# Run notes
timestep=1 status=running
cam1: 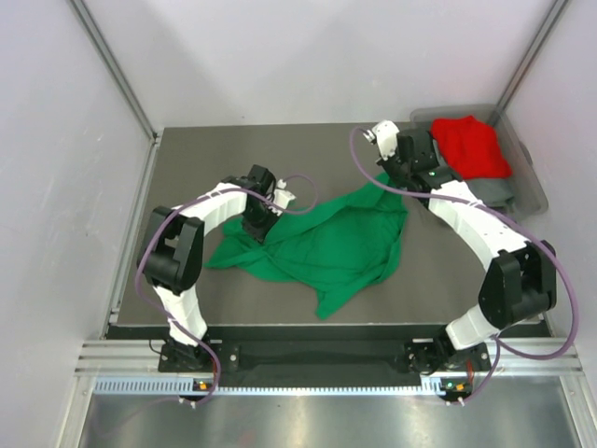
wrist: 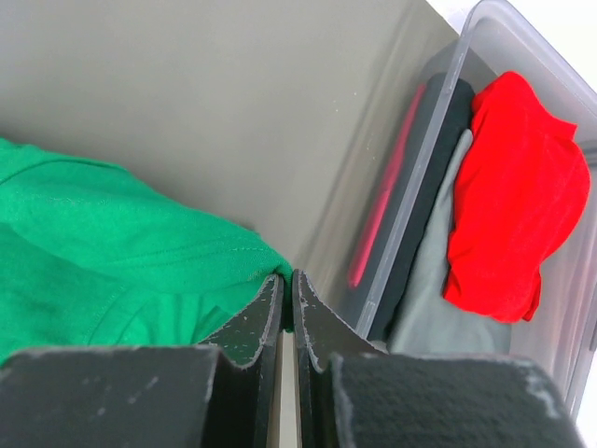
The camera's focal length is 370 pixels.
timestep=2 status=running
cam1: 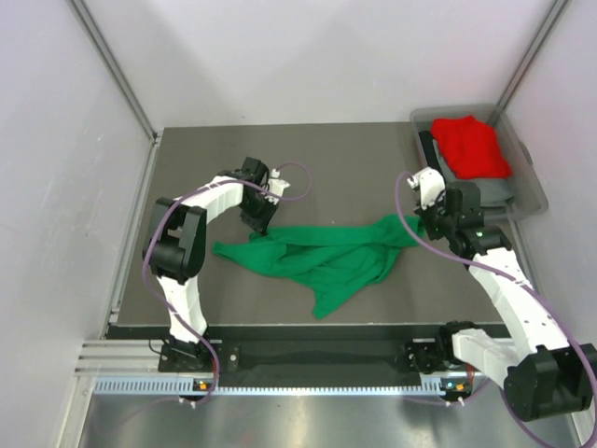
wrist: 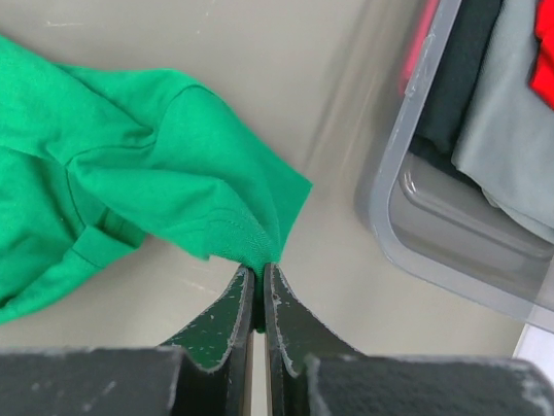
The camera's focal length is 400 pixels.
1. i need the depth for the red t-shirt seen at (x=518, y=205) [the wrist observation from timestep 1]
358mm
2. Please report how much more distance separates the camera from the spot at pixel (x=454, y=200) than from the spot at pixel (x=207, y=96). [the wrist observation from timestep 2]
103mm
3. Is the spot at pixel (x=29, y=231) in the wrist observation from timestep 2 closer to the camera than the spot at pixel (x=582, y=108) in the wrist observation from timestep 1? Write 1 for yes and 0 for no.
1
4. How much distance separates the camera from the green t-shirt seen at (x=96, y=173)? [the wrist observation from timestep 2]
227mm
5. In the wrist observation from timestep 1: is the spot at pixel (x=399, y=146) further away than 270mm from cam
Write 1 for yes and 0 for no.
1
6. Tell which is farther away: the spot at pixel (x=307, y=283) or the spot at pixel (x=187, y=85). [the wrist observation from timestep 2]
the spot at pixel (x=307, y=283)
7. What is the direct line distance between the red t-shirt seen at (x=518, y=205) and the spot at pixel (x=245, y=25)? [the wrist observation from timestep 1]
310mm
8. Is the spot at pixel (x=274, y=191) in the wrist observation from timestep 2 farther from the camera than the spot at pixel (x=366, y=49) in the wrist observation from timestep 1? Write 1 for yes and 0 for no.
0
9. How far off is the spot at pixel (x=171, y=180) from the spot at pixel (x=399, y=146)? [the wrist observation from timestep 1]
219mm
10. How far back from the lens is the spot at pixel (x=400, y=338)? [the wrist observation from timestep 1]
335mm
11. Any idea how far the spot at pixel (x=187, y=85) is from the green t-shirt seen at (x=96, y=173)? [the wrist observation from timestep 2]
73mm
